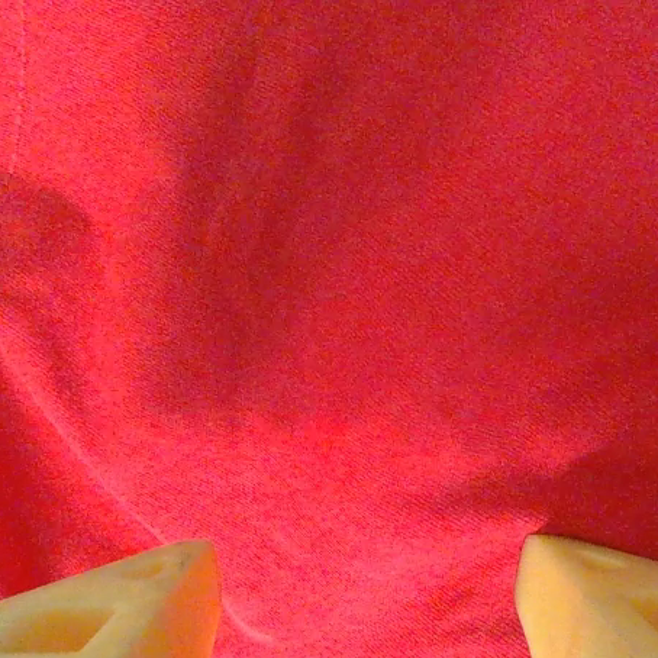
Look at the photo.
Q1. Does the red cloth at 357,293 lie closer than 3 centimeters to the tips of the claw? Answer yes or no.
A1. no

